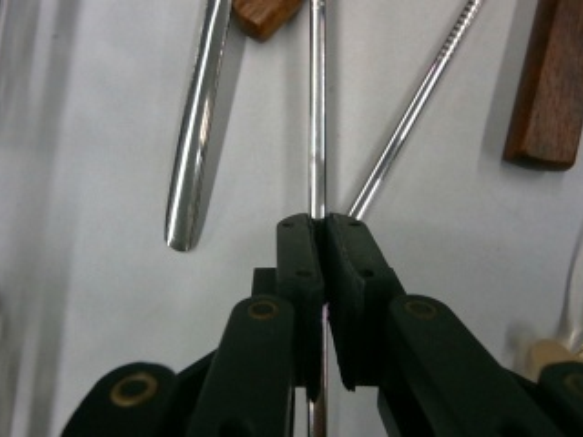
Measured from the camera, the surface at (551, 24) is 0.10m away.
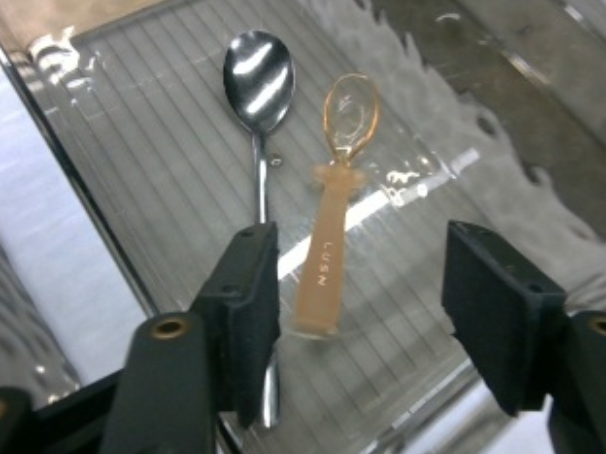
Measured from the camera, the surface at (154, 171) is 0.21m away.
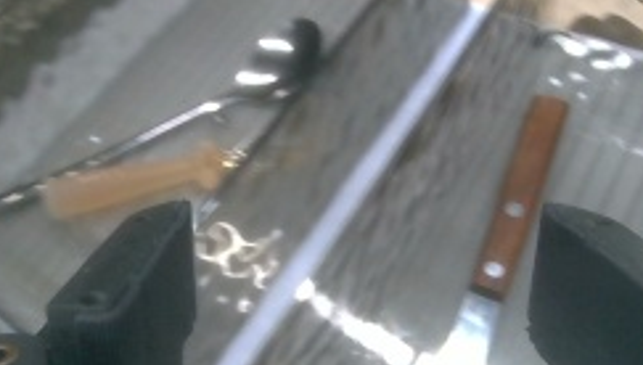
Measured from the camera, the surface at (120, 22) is 0.34m away.
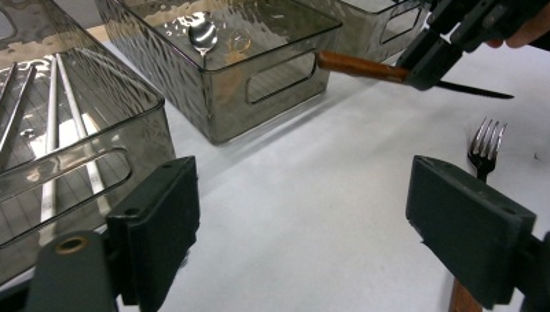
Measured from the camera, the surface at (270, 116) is 0.29m away.
